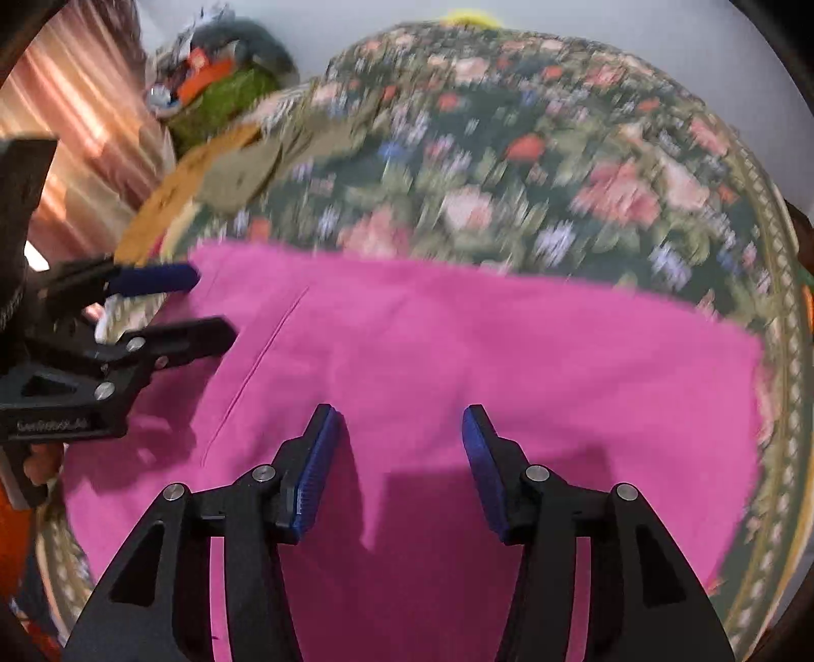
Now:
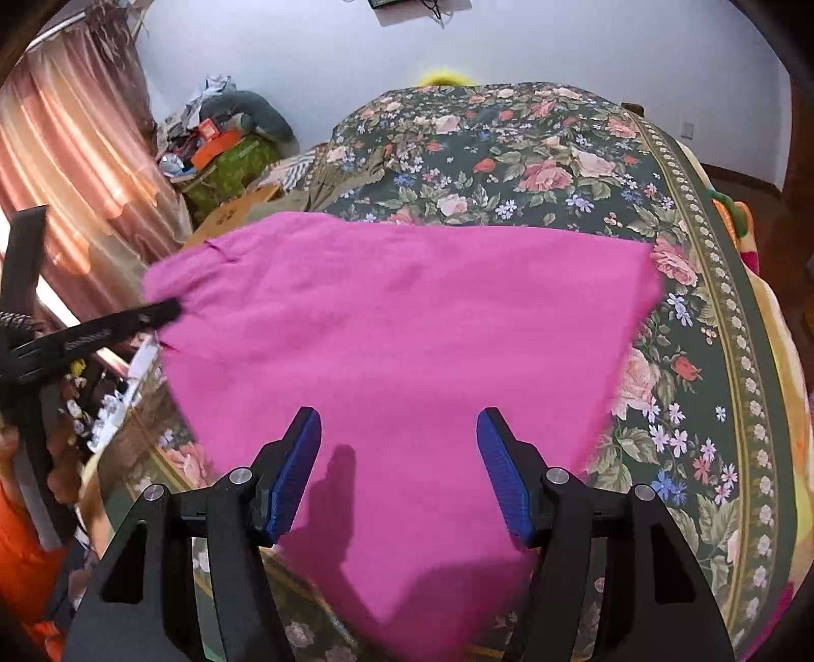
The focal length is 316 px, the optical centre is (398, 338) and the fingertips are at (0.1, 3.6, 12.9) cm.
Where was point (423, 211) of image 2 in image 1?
[416, 215]
